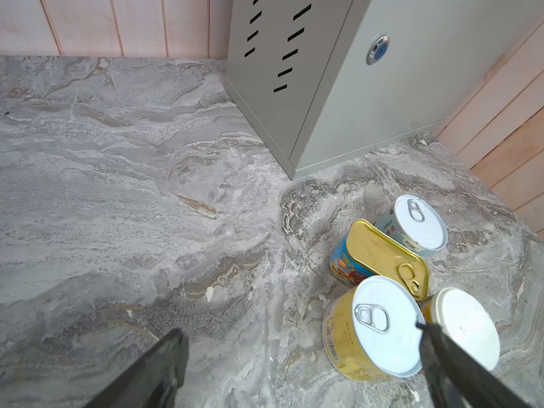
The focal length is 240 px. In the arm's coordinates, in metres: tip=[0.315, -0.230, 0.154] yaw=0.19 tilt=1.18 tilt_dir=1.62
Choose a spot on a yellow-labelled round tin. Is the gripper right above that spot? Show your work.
Yellow-labelled round tin: pixel (370, 332)
Where the gripper would land: (246, 380)
Offset right in the image: about 0.090 m
Offset up in the image: about 0.027 m
Image right, in the arm's axes = (cos(yaw), sin(yaw)) = (cos(0.19), sin(0.19)) = (0.982, 0.189)
Image up, in the arm's axes = (-sin(yaw), cos(yaw)) = (-0.189, 0.982)
Move = offset right * image right + offset up * image up = 0.090 * (0.982, 0.189) + 0.027 * (-0.189, 0.982) = (0.083, 0.044) m
Target = tip + move = (0.315, -0.230) + (0.083, 0.044) = (0.398, -0.186) m
Length of the move = sqrt(0.083^2 + 0.044^2) = 0.094 m
Lined up (within 0.02 m)? 0.094 >= 0.02, so no
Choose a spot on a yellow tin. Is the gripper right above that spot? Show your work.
Yellow tin: pixel (368, 254)
Where the gripper would land: (246, 380)
Offset right in the image: about 0.109 m
Offset up in the image: about 0.101 m
Image right, in the arm's axes = (cos(yaw), sin(yaw)) = (cos(0.19), sin(0.19)) = (0.982, 0.189)
Image up, in the arm's axes = (-sin(yaw), cos(yaw)) = (-0.189, 0.982)
Move = offset right * image right + offset up * image up = 0.109 * (0.982, 0.189) + 0.101 * (-0.189, 0.982) = (0.088, 0.120) m
Target = tip + move = (0.315, -0.230) + (0.088, 0.120) = (0.403, -0.110) m
Length of the move = sqrt(0.088^2 + 0.120^2) = 0.149 m
Lined up (within 0.02 m)? 0.149 >= 0.02, so no
